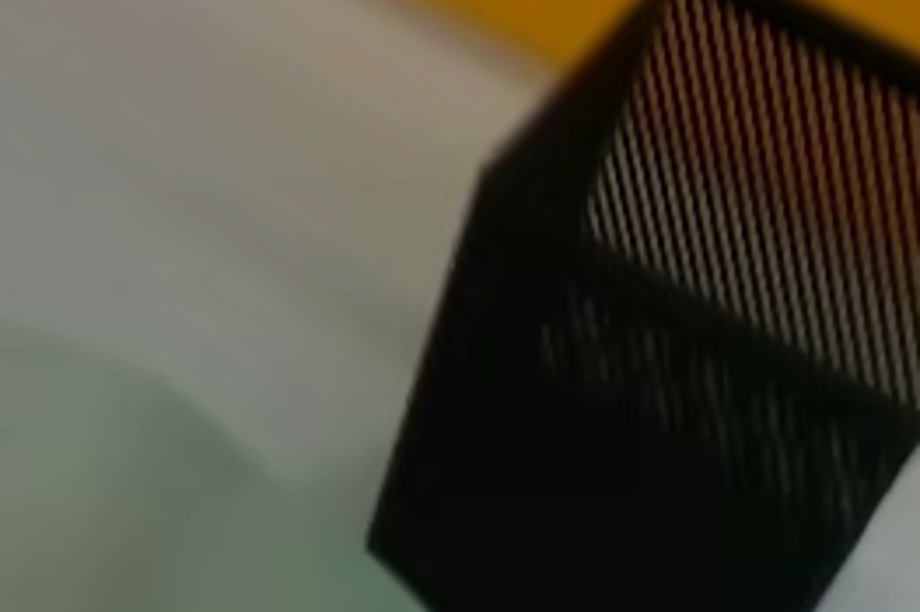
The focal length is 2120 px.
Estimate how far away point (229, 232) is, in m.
0.436
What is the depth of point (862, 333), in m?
0.366
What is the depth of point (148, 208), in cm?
43.7
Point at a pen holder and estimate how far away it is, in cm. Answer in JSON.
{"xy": [739, 260], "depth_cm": 37.0}
